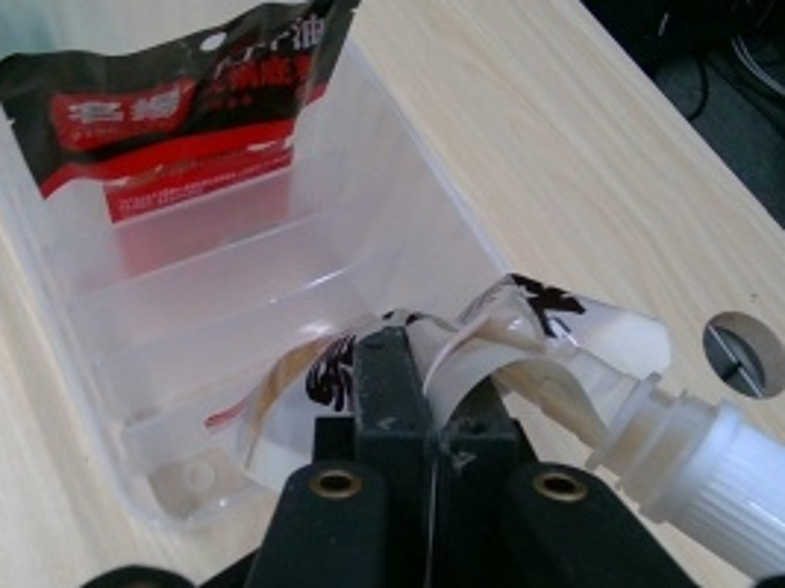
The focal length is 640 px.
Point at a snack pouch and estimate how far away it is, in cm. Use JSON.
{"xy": [163, 119], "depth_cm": 20.8}
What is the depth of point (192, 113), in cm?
21.5
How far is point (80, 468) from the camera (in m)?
0.26
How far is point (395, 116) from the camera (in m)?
0.24
